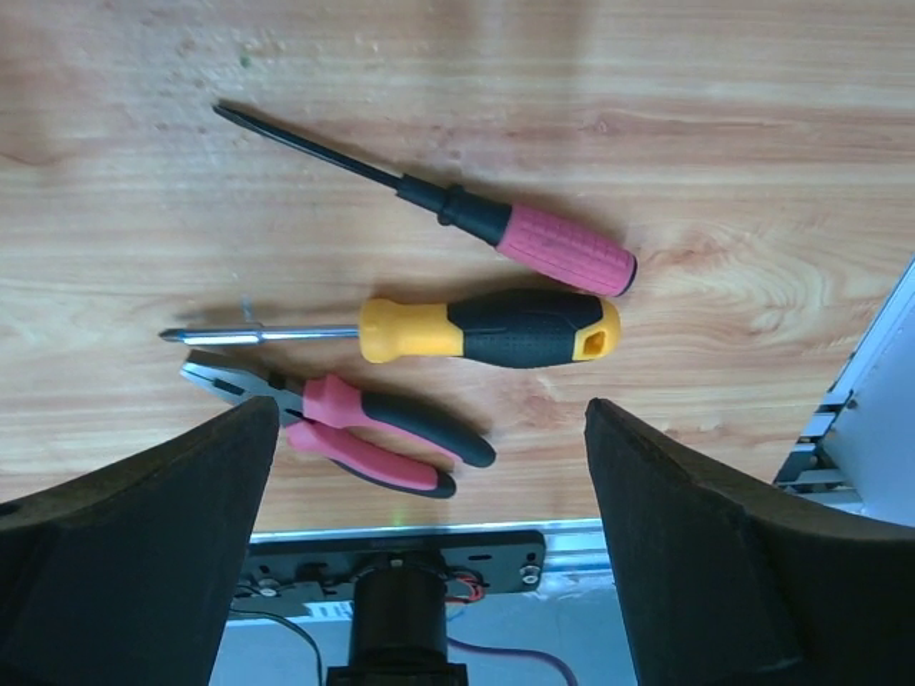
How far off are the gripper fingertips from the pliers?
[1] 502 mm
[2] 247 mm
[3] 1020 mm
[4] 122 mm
4
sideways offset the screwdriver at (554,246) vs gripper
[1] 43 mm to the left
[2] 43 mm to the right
2
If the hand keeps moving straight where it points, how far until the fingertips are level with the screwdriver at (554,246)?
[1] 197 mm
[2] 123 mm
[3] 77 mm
3
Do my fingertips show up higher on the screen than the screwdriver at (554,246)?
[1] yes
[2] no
2
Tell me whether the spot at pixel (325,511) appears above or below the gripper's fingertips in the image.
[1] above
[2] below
2
